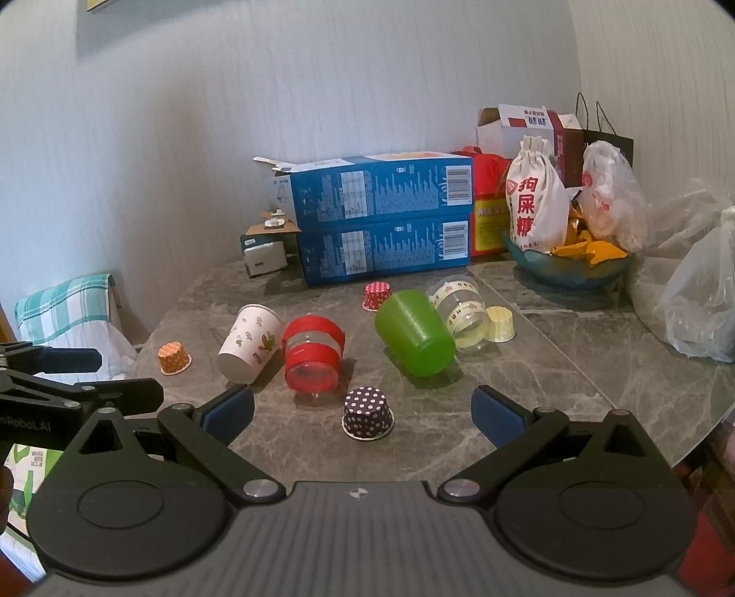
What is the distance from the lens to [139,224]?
2.444 ft

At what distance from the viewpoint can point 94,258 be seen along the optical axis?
75.2 centimetres

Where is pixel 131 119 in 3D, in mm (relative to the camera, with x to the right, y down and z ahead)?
(-581, -467, 622)

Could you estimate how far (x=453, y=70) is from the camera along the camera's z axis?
2.288 feet

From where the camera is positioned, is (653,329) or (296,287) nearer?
(653,329)

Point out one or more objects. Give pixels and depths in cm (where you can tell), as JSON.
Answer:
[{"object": "dark dotted paper cup", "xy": [368, 413], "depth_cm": 29.2}, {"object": "white paper cup", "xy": [249, 339], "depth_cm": 37.5}, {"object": "green cup", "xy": [416, 337], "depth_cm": 34.8}, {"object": "clear printed cup", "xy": [460, 306]}]

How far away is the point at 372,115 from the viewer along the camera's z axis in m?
0.732

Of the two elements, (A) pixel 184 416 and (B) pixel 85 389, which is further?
(B) pixel 85 389

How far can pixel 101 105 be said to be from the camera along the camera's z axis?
578mm

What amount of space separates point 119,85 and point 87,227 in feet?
1.306

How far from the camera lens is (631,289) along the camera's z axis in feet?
1.351

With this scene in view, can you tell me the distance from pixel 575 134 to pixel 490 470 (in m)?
0.941

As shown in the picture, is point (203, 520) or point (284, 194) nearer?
point (203, 520)

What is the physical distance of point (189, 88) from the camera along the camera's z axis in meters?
0.623

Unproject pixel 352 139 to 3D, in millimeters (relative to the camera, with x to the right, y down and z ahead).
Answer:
(-23, -395, 752)

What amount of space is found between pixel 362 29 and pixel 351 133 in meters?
0.279

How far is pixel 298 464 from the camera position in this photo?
280mm

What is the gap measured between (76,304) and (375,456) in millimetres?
897
